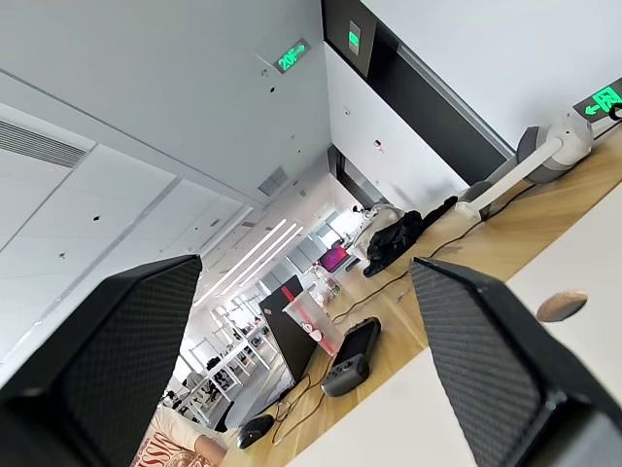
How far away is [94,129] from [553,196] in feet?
7.148

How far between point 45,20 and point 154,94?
685mm

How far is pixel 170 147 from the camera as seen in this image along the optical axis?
2.306 meters

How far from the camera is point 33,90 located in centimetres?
134.7

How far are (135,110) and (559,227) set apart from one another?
219.6cm

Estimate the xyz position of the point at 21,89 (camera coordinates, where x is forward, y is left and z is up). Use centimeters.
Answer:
(130.5, 132.0, 72.8)

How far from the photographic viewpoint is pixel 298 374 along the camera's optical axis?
0.799 meters

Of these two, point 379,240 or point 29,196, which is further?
point 29,196

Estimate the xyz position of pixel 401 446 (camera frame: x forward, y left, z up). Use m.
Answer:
(0.320, -0.097, -0.213)

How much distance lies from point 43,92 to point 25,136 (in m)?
0.341

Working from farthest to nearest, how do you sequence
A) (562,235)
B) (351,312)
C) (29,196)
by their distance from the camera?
(29,196) → (351,312) → (562,235)

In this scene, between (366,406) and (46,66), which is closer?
(366,406)

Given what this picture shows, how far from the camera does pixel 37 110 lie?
1.424 m

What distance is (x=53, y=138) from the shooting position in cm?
169.0

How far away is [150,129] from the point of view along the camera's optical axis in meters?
2.037

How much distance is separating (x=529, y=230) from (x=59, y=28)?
188.3 cm

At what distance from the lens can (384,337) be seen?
23.81 inches

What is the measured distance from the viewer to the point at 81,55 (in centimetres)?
139.3

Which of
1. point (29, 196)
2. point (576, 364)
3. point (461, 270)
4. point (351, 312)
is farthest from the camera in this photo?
point (29, 196)

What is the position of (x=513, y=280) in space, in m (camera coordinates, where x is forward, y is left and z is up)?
(0.407, -0.278, -0.044)

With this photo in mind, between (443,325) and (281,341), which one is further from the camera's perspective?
(281,341)

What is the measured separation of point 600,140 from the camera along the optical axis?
562 mm

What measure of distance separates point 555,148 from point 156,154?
2410 mm
